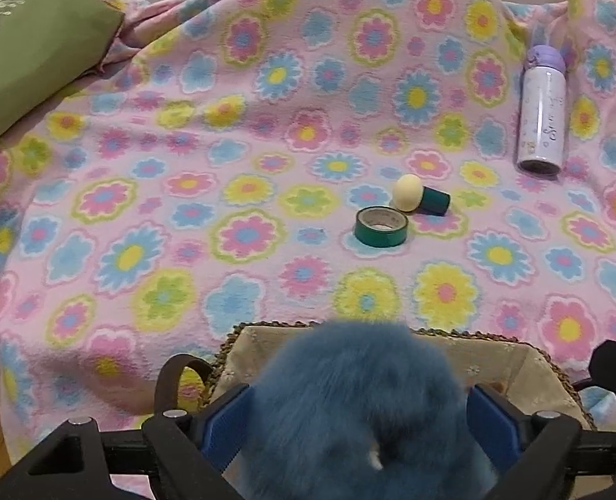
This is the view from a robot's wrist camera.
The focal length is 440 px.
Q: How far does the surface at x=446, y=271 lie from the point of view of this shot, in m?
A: approximately 0.349 m
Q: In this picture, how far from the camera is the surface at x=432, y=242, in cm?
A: approximately 38.8 cm
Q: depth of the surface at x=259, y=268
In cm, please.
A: approximately 35.4 cm
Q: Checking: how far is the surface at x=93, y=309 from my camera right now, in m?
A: approximately 0.325 m
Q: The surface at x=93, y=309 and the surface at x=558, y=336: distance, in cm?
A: approximately 38.0 cm
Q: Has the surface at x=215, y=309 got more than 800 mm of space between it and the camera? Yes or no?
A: no
